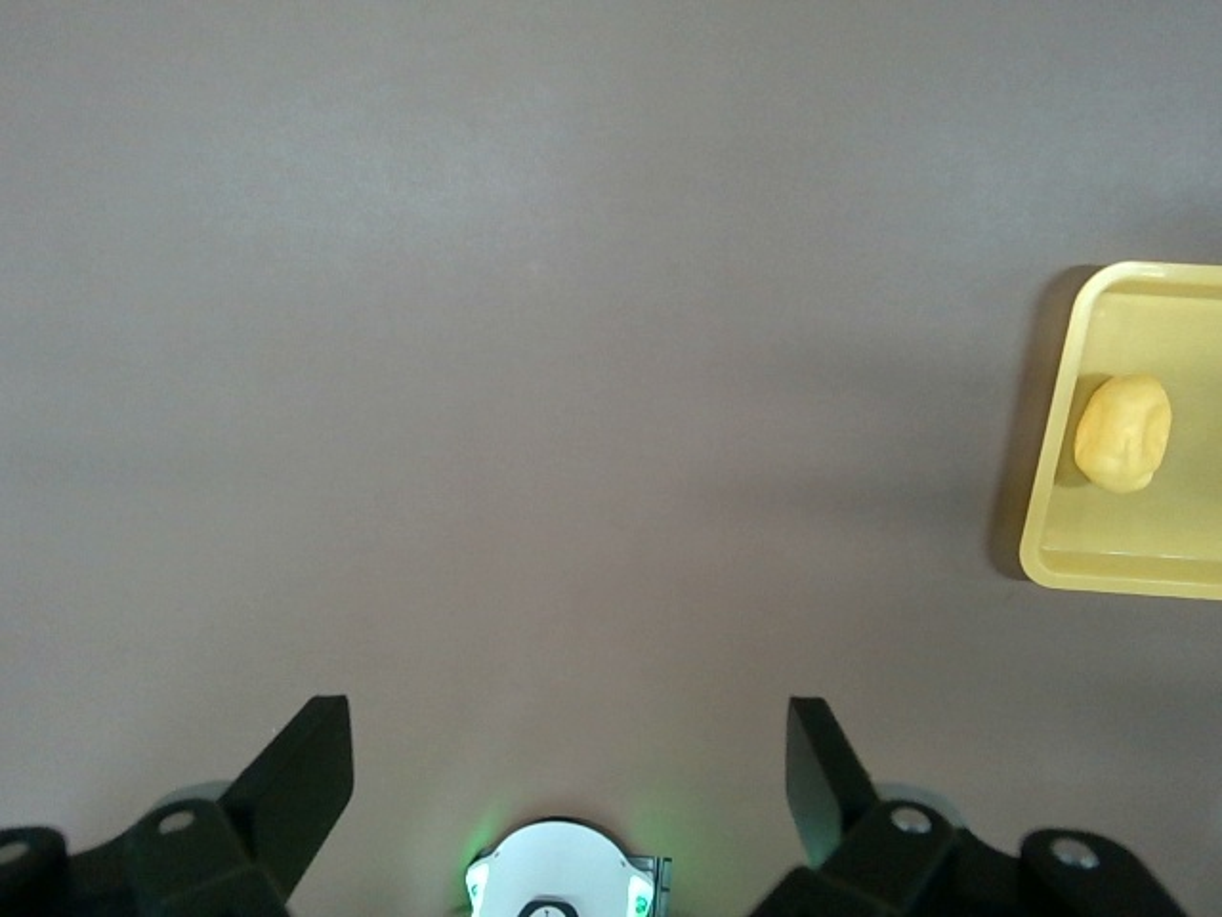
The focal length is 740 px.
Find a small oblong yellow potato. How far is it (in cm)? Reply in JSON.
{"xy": [1127, 419], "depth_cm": 55.3}
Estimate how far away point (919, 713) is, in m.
0.663
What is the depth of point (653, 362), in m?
0.598
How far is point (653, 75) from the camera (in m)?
0.542
